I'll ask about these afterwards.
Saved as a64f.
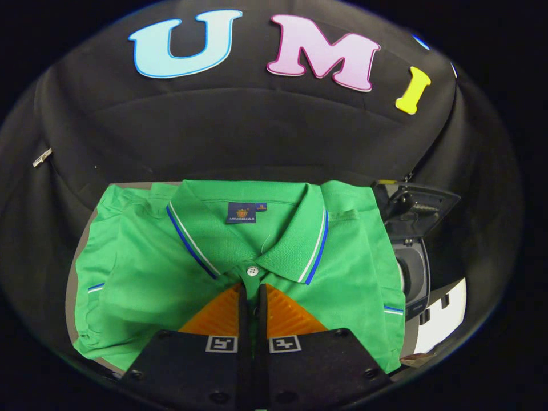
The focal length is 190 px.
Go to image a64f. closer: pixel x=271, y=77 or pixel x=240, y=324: Pixel x=240, y=324
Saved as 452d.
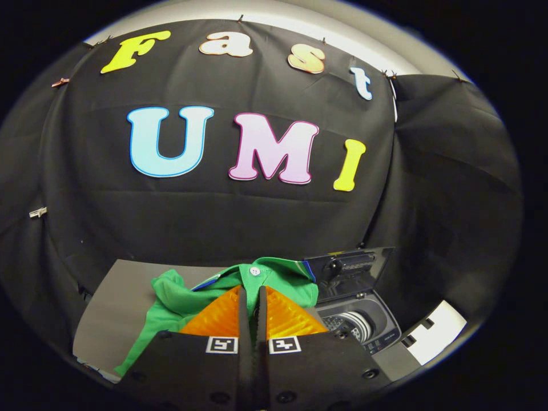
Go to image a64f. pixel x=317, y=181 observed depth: 844 millimetres
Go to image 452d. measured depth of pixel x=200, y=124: 602 millimetres
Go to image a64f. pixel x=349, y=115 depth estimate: 589 millimetres
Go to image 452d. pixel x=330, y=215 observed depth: 961 millimetres
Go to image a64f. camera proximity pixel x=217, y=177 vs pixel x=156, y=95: Pixel x=156, y=95
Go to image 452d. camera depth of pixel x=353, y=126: 854 millimetres
